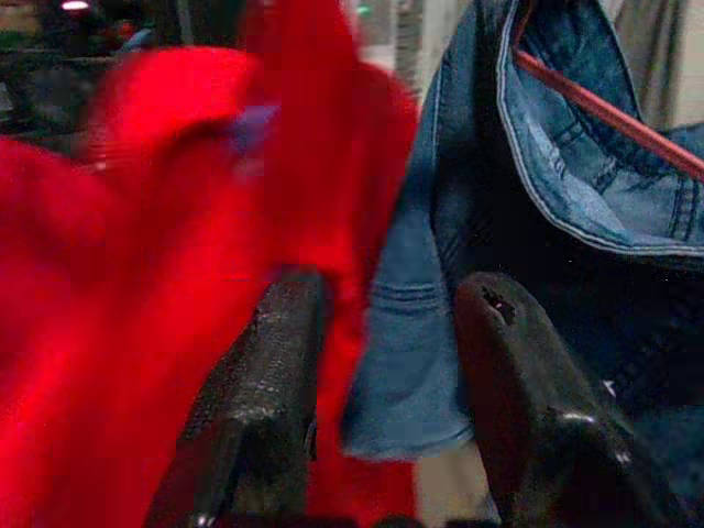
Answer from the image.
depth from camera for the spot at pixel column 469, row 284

about 0.096 meters

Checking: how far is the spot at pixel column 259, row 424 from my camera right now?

about 0.059 meters

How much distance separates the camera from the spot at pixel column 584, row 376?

about 0.066 meters

